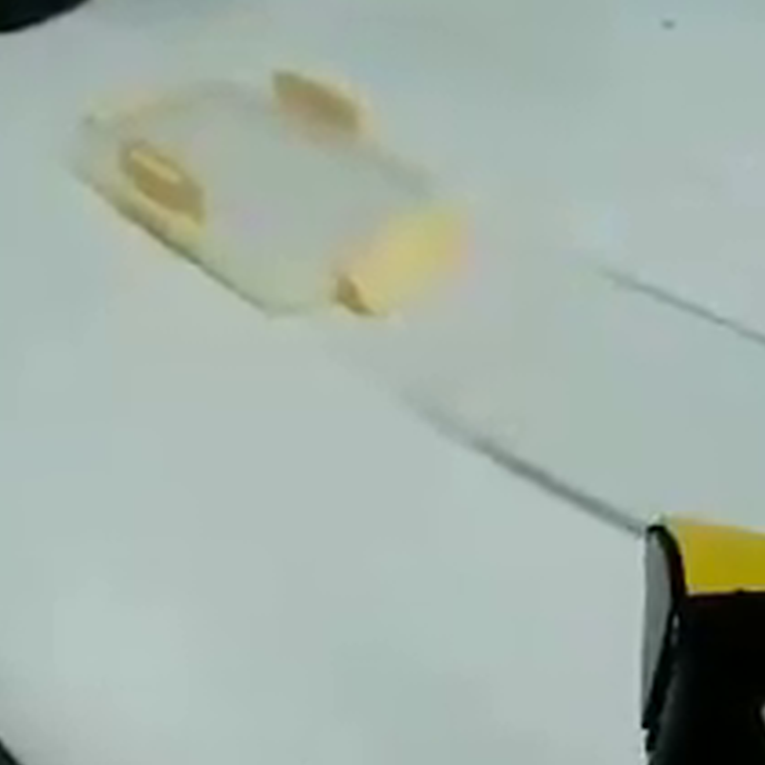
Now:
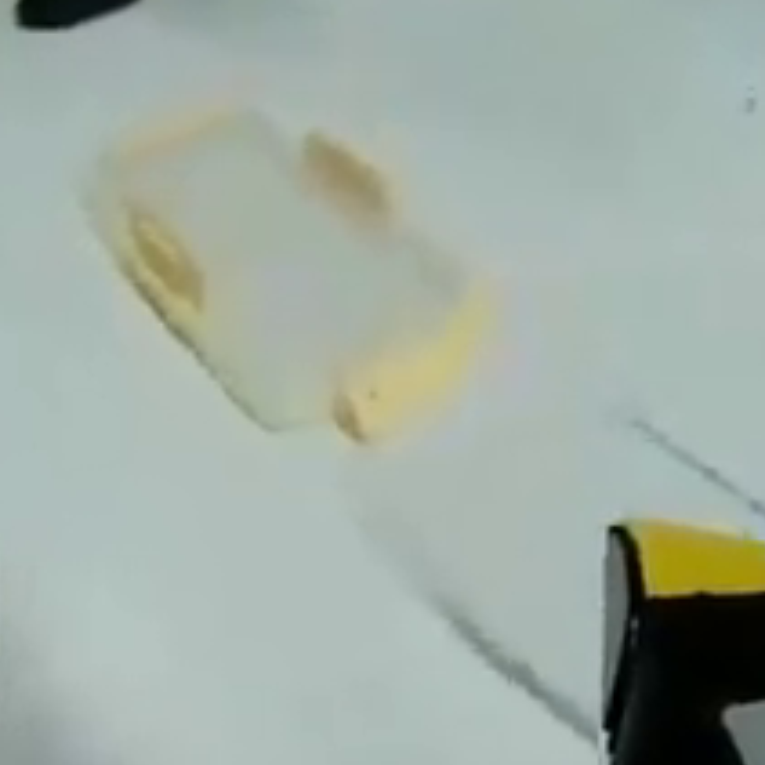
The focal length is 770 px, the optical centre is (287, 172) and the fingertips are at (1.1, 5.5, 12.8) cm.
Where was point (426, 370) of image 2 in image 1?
[412, 255]
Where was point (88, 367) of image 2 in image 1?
[99, 286]
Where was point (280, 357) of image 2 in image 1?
[277, 256]
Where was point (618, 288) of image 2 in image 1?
[578, 177]
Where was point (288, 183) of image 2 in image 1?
[262, 123]
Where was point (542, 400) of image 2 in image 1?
[524, 268]
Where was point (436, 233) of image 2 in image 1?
[404, 152]
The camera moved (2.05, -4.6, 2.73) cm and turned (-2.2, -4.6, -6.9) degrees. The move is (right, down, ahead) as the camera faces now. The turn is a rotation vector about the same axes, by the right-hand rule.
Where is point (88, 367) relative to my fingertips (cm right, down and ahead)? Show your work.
Same point in image 1: (99, 286)
Lens distortion: small
Corrected for the turn = (99, 286) rotated by (2.2, 4.6, 6.9) degrees = (154, 235)
Shift in y = 235 − 367 = -132 px
Pixels from centre = 235 − 172 = 63 px
Depth = (focal length × move down − pixels from centre × move ahead) ÷ shift = (770 × (-4.6) − 63 × 2.73) ÷ (-132) = (-3542 − 171.99) ÷ (-132) = -3713.99 ÷ (-132) = 28.1 cm
Right of the camera ≈ -7.6 cm
Down from the camera ≈ 7.5 cm
Offset = (right, down, depth) − fingertips = (-7.6, 7.5, 28.1) − (1.1, 5.5, 12.8) = (-8.7, 2.0, 15.3) cm
Between the fingers? no
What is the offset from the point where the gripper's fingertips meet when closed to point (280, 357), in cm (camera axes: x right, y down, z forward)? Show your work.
Same point in image 1: (277, 256)
Lens distortion: small
Corrected for the turn = (277, 256) rotated by (2.2, 4.6, 6.9) degrees = (330, 228)
Shift in y = 228 − 357 = -129 px
Pixels from centre = 228 − 172 = 56 px
Depth = (focal length × move down − pixels from centre × move ahead) ÷ shift = (770 × (-4.6) − 56 × 2.73) ÷ (-129) = (-3542 − 152.88) ÷ (-129) = -3694.88 ÷ (-129) = 28.6 cm
Right of the camera = (x − centre x) × depth ÷ focal length = (280 − 287) × 28.6 ÷ 770 = -0.3 cm
Down from the camera = (y − centre y) × depth ÷ focal length = (357 − 172) × 28.6 ÷ 770 = 6.9 cm
Offset = (right, down, depth) − fingertips = (-0.3, 6.9, 28.6) − (1.1, 5.5, 12.8) = (-1.4, 1.4, 15.8) cm
Between the fingers? no
